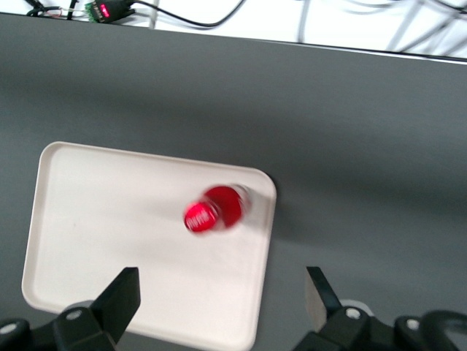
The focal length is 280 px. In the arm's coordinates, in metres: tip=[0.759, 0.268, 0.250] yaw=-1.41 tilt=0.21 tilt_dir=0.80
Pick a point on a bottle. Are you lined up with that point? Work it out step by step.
Bottle: at (213, 212)
Where the gripper would land: (253, 219)
Offset right in the picture ≈ -0.023 m
Offset up in the picture ≈ 0.025 m
Picture right, in the arm's axes = (cos(yaw), sin(yaw)) = (cos(-1.41), sin(-1.41)) = (0.160, -0.987)
Picture up, in the arm's axes = (-sin(yaw), cos(yaw)) = (0.987, 0.160)
Move = offset right · picture right + offset up · picture up = -0.023 · (0.160, -0.987) + 0.025 · (0.987, 0.160) = (0.021, 0.027) m
New position = tip + move = (0.759, 0.268) + (0.021, 0.027) = (0.780, 0.295) m
Length of the move = √(0.021² + 0.027²) = 0.034 m
Lined up (within 0.02 m)? 0.034 ≥ 0.02, so no
